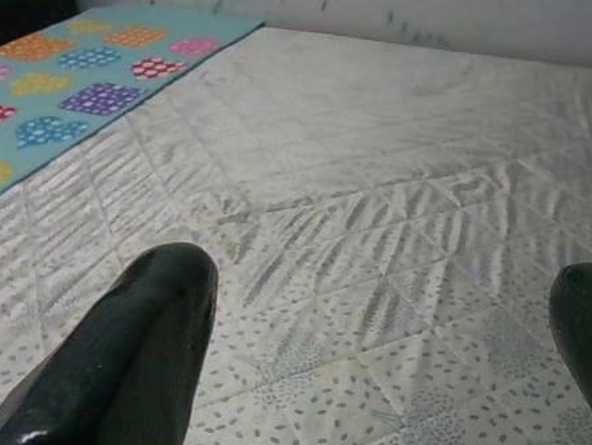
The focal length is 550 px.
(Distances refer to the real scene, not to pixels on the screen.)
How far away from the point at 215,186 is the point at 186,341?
0.771 metres

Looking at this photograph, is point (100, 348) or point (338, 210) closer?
point (100, 348)

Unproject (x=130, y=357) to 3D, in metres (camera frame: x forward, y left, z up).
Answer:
(0.069, 0.020, -0.017)

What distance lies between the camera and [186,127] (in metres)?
1.022

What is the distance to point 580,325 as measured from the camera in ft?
0.288

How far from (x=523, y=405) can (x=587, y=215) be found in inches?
15.07

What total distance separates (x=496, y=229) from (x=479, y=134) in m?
0.298

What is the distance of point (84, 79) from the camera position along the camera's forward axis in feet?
3.991

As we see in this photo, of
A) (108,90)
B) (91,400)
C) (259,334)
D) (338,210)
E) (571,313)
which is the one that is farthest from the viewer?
(108,90)

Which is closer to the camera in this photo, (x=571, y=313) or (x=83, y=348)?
(x=83, y=348)

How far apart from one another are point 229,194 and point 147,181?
137 mm

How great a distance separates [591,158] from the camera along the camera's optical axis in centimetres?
90.0

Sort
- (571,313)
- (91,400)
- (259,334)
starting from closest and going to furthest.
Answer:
(91,400)
(571,313)
(259,334)

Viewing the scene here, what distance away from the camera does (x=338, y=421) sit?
500mm

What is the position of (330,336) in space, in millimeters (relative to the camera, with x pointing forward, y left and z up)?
(588, -38, -124)

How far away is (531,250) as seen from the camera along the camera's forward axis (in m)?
0.701

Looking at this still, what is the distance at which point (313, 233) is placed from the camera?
74.3cm

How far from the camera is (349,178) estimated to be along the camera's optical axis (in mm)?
863

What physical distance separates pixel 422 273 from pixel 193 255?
0.600 m

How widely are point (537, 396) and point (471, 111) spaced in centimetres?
68.4

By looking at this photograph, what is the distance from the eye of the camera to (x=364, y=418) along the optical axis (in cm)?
50.1

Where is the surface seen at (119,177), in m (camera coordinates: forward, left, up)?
(0.887, 0.272, 0.070)

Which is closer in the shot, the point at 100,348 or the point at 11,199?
the point at 100,348
